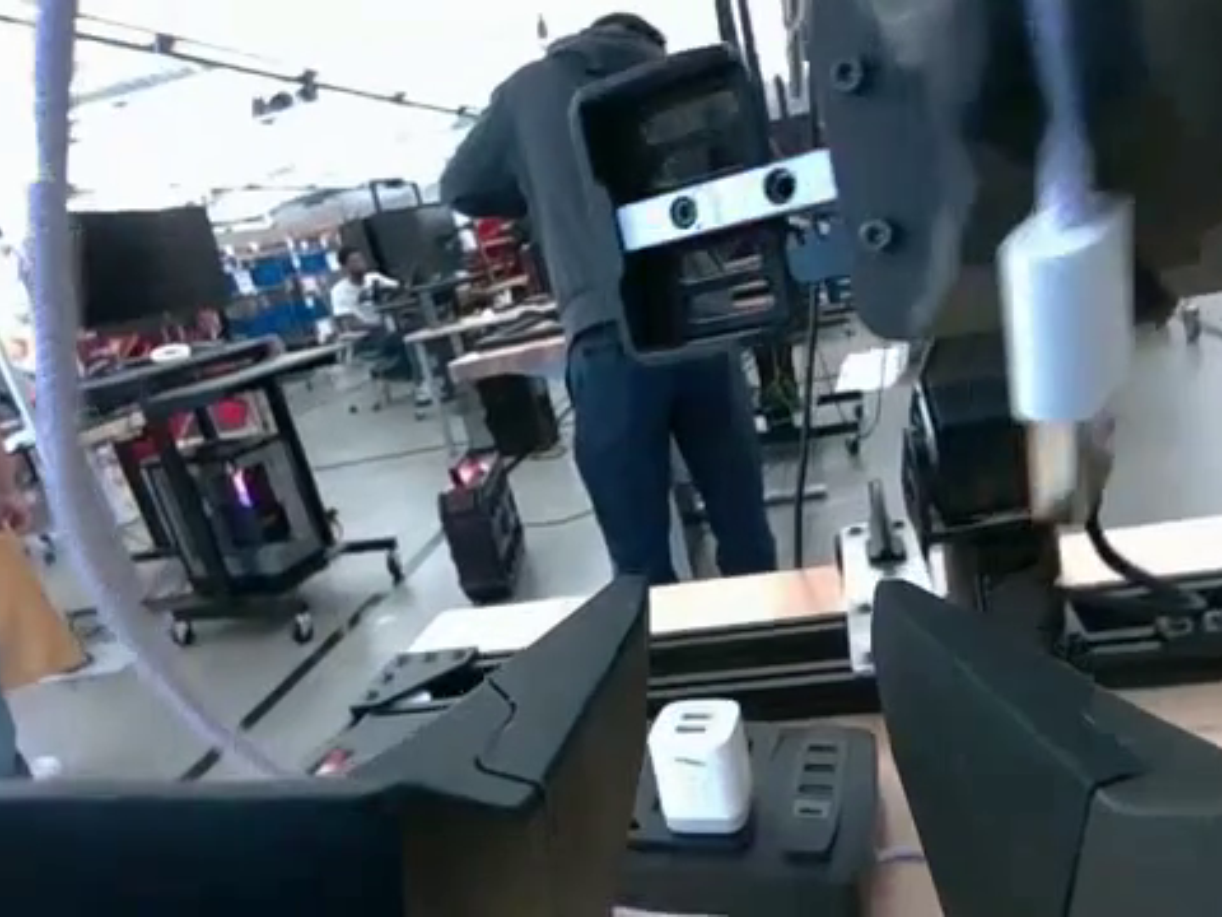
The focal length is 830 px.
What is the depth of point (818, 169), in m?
0.144
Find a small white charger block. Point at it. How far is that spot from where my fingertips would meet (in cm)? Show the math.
Where the fingertips would meet: pixel (769, 608), depth ≈ 11.0 cm
Small white charger block: pixel (696, 737), depth ≈ 31.6 cm
Ahead = object depth - fingertip depth = 31.6 - 11.0 = 20.6 cm
Right of the fingertips ≈ -0.9 cm
Down from the fingertips ≈ 8.5 cm
Total distance = sqrt(ahead^2 + right^2 + down^2) = sqrt(20.6^2 + (-0.9)^2 + 8.5^2) = 22.3 cm
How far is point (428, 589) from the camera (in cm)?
289.2
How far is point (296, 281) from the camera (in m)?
4.477
